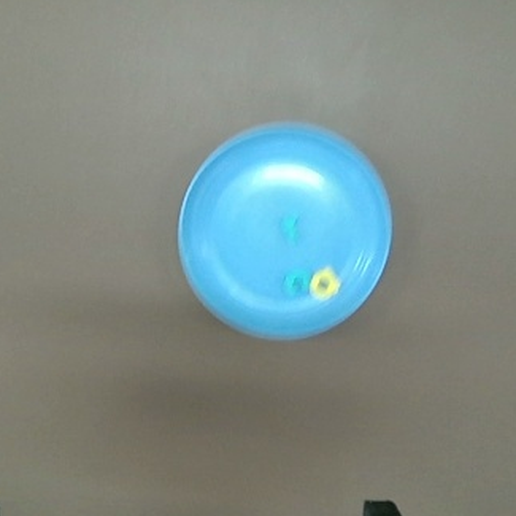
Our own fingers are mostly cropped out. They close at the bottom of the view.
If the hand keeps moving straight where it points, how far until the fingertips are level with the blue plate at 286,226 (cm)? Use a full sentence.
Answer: The gripper's remaining advance to be level with the blue plate at 286,226 is 43.7cm.
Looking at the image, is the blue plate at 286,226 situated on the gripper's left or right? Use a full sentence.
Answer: To line up with the blue plate at 286,226, the gripper must shift right.
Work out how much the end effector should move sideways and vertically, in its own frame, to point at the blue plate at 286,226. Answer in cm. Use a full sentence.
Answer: In the gripper frame, pointing the fingers straight at the blue plate at 286,226 calls for a shift of 7.1cm to the right and 7.7cm up.
